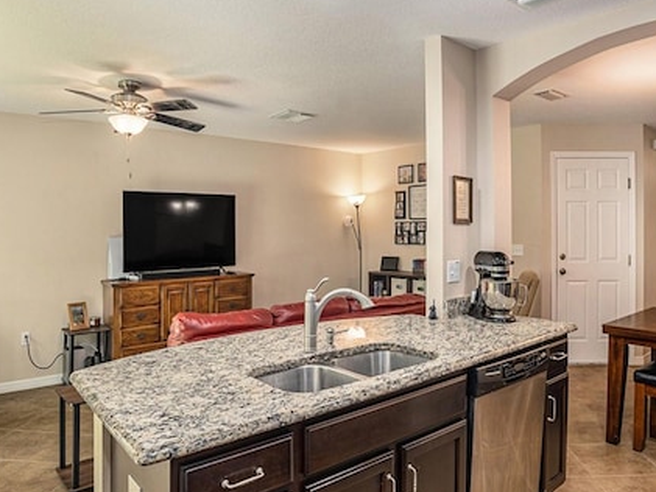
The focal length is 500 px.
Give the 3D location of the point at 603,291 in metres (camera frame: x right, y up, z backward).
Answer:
(2.93, -0.49, -5.17)

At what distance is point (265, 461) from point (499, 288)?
65.7 inches

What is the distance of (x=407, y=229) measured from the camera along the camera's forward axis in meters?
6.62

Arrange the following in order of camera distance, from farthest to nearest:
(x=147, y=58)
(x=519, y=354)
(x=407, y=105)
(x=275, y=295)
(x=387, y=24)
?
(x=275, y=295)
(x=407, y=105)
(x=147, y=58)
(x=387, y=24)
(x=519, y=354)

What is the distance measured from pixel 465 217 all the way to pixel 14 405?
4.00m

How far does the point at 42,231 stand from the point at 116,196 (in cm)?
74

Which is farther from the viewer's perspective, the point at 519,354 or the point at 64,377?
the point at 64,377

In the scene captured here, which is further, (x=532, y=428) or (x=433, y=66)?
(x=433, y=66)

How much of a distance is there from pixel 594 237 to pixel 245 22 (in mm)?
4270

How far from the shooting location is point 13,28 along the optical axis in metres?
2.75

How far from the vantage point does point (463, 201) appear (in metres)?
2.83

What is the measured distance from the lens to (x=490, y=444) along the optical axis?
6.75 ft

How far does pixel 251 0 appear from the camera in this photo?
7.80 feet

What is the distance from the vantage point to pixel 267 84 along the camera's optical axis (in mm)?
3788

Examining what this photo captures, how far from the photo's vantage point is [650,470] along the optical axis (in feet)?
9.40

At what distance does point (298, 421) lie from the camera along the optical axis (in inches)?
55.7

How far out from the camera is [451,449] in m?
1.92

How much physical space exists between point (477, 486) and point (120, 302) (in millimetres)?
3746

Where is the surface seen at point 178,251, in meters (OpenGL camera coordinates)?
(-1.55, -0.05, -5.33)

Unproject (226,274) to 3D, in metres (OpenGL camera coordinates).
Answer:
(-1.09, -0.31, -5.53)

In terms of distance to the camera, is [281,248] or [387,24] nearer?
[387,24]

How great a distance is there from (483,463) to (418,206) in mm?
4664

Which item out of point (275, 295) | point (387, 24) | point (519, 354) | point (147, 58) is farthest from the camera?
point (275, 295)
